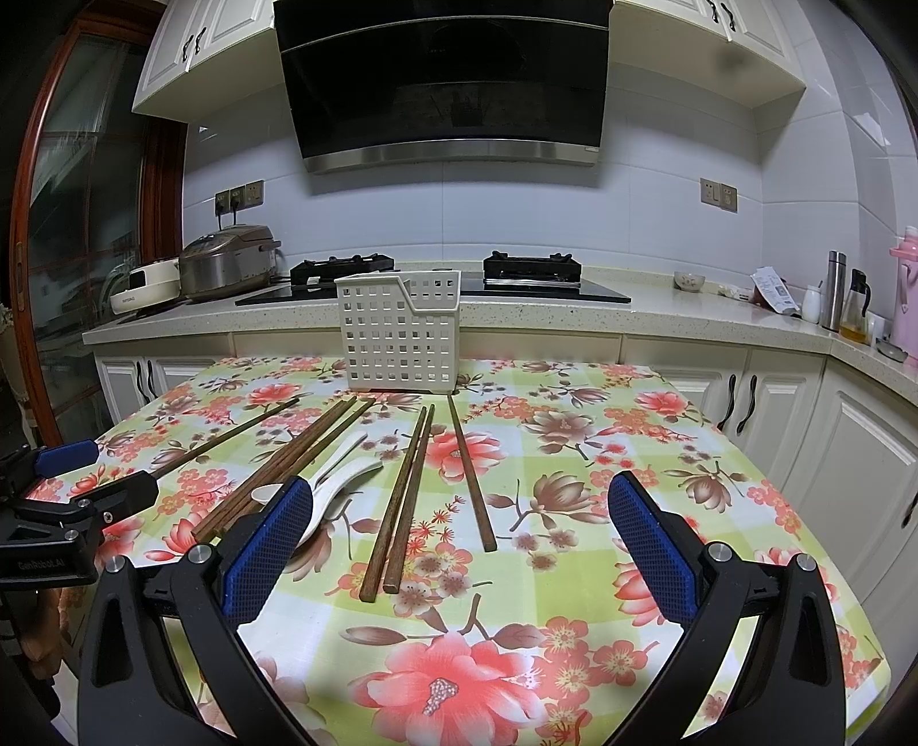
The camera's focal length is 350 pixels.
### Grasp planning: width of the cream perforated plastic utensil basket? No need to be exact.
15 cm

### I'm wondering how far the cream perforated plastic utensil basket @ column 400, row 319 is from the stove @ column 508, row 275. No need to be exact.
39 cm

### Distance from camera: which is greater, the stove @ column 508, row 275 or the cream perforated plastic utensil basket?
The stove

